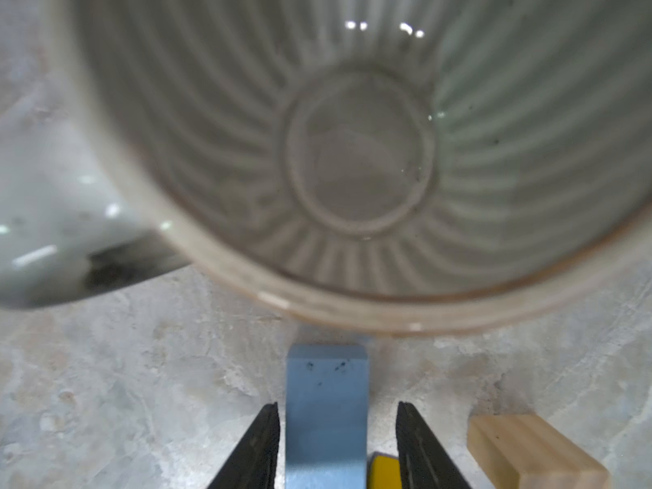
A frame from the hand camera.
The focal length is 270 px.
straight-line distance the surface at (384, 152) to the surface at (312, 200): 30 millimeters
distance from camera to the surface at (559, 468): 78 millimeters
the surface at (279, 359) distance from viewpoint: 107 millimeters
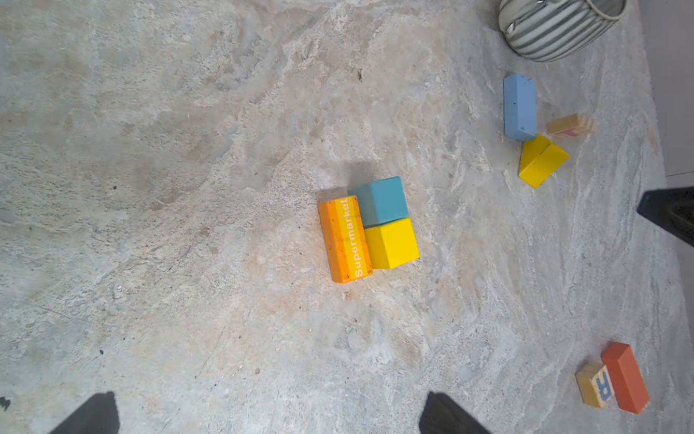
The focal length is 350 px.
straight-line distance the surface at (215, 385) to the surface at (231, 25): 239 millimeters
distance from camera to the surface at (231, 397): 218 millimeters
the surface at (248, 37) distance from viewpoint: 253 millimeters
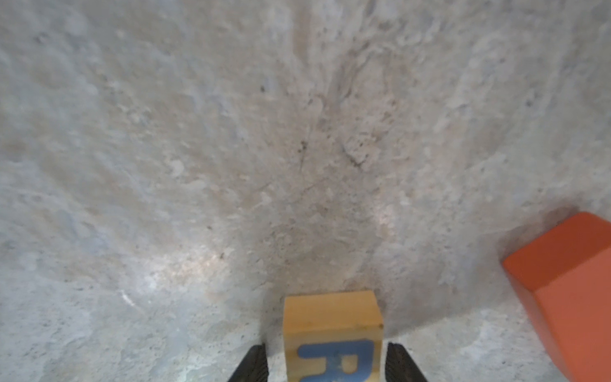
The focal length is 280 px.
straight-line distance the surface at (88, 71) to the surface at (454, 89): 89 millimeters
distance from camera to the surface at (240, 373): 78 millimeters
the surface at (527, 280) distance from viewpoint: 78 millimeters
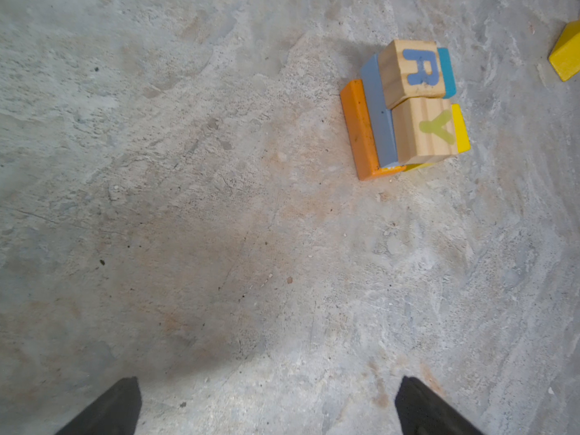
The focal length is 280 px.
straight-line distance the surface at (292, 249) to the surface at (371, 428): 116 millimeters
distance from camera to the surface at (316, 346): 164 millimeters
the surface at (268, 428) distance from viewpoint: 147 millimeters
